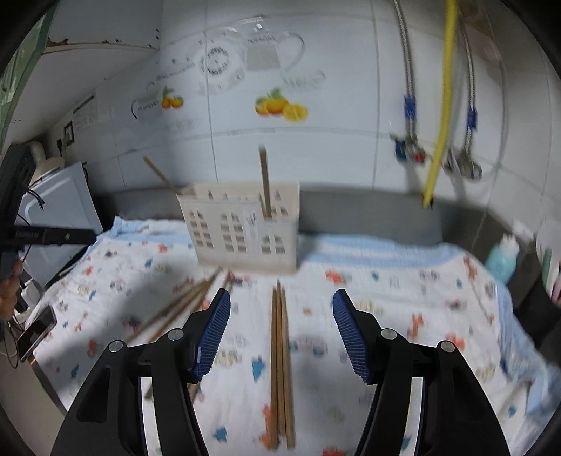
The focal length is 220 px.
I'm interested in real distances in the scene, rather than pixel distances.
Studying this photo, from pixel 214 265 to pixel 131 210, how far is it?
36.6 centimetres

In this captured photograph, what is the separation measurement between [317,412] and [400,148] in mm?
434

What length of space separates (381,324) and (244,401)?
0.208 metres

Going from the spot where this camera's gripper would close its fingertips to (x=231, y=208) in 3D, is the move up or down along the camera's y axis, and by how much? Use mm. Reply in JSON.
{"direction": "up", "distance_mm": 81}

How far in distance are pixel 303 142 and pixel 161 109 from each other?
1.103 ft

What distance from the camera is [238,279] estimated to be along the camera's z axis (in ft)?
1.190

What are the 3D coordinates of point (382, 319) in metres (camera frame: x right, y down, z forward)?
(0.148, 0.117, 0.273)

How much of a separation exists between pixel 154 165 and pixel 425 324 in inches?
25.92

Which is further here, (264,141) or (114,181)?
(114,181)

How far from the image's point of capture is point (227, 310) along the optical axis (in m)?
0.112

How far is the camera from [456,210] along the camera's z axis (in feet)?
1.159

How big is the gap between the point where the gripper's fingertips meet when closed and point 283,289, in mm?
214

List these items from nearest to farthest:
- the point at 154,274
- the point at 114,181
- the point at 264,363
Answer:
the point at 264,363, the point at 154,274, the point at 114,181

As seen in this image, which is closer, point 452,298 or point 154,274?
point 452,298

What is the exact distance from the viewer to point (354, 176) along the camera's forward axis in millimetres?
397

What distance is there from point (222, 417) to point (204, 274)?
25.5 centimetres

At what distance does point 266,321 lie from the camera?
0.287 m

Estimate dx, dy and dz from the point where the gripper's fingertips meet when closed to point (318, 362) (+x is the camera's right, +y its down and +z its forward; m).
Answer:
(0.046, 0.115, 0.102)

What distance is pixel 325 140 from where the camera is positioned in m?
0.370

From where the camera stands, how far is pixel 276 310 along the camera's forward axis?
30.2cm

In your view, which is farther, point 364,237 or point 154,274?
point 364,237

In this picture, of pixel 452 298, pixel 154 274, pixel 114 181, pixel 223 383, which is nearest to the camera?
pixel 223 383

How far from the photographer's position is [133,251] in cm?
44.1

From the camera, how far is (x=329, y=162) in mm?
393

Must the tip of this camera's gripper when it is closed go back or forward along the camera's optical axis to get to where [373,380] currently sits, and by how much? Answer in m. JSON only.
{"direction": "back", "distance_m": 0.069}

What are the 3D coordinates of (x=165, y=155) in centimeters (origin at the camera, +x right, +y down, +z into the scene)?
(-27.6, -20.2, 44.1)

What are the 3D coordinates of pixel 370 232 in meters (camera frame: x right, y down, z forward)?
(0.190, -0.013, 0.426)
